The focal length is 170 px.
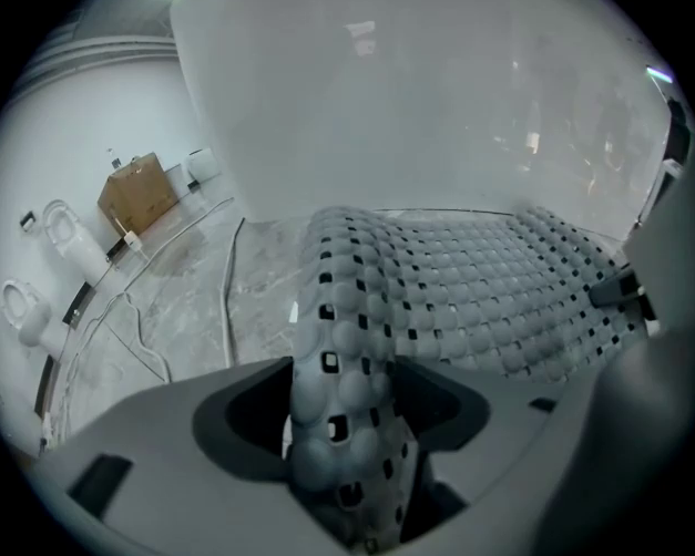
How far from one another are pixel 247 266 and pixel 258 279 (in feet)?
0.164

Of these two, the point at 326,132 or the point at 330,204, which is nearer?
the point at 326,132

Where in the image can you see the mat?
(345, 360)

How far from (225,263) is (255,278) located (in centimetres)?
10.6

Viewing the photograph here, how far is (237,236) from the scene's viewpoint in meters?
0.343

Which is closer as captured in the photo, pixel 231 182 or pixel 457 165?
pixel 457 165

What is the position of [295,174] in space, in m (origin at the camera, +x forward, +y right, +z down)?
(0.271, -0.097, -0.191)

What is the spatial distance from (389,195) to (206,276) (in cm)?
37.6

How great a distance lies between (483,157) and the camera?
0.193 metres

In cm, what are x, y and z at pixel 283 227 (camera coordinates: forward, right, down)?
(32.9, -13.5, -10.6)

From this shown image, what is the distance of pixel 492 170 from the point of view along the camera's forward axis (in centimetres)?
20.4

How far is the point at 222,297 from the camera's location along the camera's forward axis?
221 millimetres

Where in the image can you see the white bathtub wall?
[439, 105]

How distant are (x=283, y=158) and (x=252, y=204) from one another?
0.136 meters

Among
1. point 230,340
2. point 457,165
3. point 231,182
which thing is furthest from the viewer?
point 231,182

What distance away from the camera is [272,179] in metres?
0.281

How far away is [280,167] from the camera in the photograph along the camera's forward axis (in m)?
0.262

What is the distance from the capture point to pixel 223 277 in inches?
10.09

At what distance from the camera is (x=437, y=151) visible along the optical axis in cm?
20.7
